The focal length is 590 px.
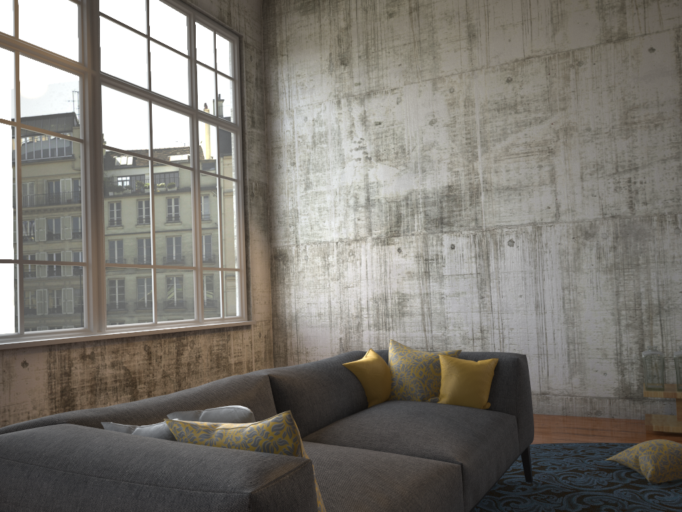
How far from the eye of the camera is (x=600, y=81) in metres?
5.58

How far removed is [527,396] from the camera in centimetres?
354

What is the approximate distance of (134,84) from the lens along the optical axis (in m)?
5.53

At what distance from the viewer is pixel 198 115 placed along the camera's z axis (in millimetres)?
6286

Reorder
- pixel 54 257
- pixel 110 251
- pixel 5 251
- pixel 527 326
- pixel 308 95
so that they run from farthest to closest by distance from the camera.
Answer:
pixel 308 95 → pixel 527 326 → pixel 110 251 → pixel 54 257 → pixel 5 251

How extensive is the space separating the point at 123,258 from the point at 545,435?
156 inches

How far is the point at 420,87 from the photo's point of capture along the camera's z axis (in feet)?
21.0

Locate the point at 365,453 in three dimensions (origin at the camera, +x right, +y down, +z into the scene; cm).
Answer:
(10, 73, 242)

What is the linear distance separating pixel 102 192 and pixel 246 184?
6.84ft

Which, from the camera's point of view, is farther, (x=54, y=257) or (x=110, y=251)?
(x=110, y=251)

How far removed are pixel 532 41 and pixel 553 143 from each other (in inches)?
41.3

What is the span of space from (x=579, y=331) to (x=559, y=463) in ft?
6.04

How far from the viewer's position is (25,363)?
14.3 feet

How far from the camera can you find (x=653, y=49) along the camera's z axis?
17.6 ft

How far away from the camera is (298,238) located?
23.2 ft

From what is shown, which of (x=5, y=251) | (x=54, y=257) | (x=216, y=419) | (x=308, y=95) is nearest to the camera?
(x=216, y=419)

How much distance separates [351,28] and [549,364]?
4.30 metres

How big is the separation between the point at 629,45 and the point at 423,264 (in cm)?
282

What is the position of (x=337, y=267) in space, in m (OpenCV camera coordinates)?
(-0.04, -0.09, 6.83)

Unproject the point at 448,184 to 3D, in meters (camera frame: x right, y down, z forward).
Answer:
(1.14, -0.96, 6.24)

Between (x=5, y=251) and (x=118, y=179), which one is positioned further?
(x=118, y=179)

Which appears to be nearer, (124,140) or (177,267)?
(124,140)

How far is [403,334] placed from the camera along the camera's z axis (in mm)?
6439
